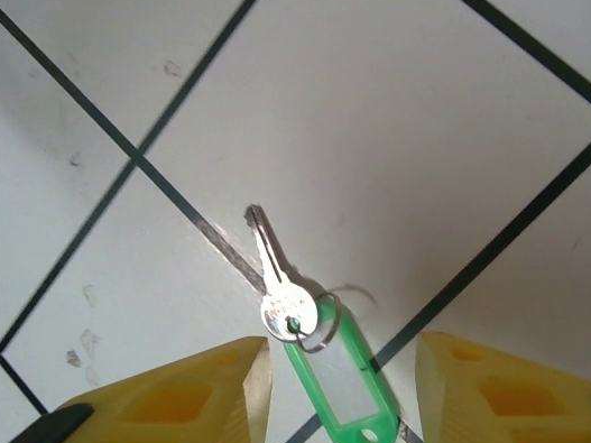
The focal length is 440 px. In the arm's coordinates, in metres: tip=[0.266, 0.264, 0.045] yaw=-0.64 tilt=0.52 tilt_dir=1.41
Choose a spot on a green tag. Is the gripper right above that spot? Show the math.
Green tag: pixel (351, 399)
Where the gripper would land: (373, 313)
Gap right in the image ≈ -0.007 m
Gap up in the image ≈ -0.027 m
Image right, in the arm's axes = (cos(yaw), sin(yaw)) = (cos(-0.64), sin(-0.64)) = (0.802, -0.597)
Image up, in the arm's axes = (-sin(yaw), cos(yaw)) = (0.597, 0.802)
Move = gap right × image right + gap up × image up = -0.007 × (0.802, -0.597) + (-0.027) × (0.597, 0.802) = (-0.022, -0.017) m
New position = tip + move = (0.266, 0.264) + (-0.022, -0.017) = (0.244, 0.247) m
Length of the move = √((-0.022)² + (-0.017)²) = 0.028 m
Lined up (within 0.02 m)? 0.028 ≥ 0.02, so no
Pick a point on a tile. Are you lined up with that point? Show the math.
Tile: pixel (45, 162)
Where the gripper would land: (373, 313)
Gap right in the image ≈ -0.117 m
Gap up in the image ≈ 0.048 m
Image right, in the arm's axes = (cos(yaw), sin(yaw)) = (cos(-0.64), sin(-0.64)) = (0.802, -0.597)
Image up, in the arm's axes = (-sin(yaw), cos(yaw)) = (0.597, 0.802)
Move = gap right × image right + gap up × image up = -0.117 × (0.802, -0.597) + 0.048 × (0.597, 0.802) = (-0.065, 0.108) m
New position = tip + move = (0.266, 0.264) + (-0.065, 0.108) = (0.201, 0.372) m
Length of the move = √((-0.065)² + 0.108²) = 0.126 m
Lined up (within 0.02 m)? 0.126 ≥ 0.02, so no
